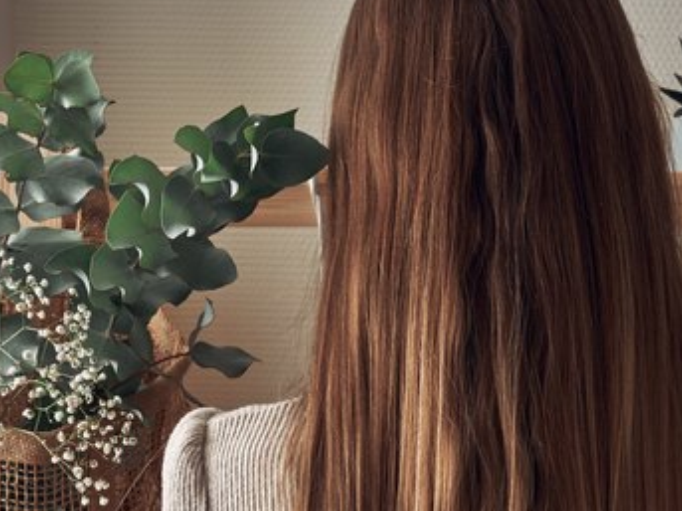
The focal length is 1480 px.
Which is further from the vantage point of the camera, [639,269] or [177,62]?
[177,62]

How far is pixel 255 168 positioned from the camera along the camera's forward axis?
111cm

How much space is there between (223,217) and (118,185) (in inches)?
3.4

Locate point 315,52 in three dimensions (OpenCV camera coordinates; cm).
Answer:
(-3, -24, 175)

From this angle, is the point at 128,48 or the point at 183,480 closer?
the point at 183,480

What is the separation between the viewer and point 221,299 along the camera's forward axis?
1735 millimetres

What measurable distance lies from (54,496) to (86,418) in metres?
0.07

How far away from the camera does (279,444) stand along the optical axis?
0.87 metres

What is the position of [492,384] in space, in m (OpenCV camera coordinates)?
(0.08, 0.07, 0.82)

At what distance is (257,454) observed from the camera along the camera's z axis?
34.2 inches

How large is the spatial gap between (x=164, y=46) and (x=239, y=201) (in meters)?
0.67

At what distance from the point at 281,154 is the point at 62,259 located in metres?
0.18

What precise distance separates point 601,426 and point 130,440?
42 cm

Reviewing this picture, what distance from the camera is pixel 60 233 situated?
1.13 meters

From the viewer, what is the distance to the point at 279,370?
67.8 inches

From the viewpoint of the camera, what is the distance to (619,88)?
87cm

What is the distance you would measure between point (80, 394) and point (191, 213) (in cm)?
16

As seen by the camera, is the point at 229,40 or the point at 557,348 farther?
the point at 229,40

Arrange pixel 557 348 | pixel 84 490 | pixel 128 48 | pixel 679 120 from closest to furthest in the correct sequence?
pixel 557 348, pixel 84 490, pixel 679 120, pixel 128 48

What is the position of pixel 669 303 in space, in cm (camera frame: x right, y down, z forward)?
(19, 3, 85)

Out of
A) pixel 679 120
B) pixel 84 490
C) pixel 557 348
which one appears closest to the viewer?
pixel 557 348

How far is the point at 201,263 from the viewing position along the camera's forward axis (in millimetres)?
1112

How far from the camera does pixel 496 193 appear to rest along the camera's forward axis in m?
0.83
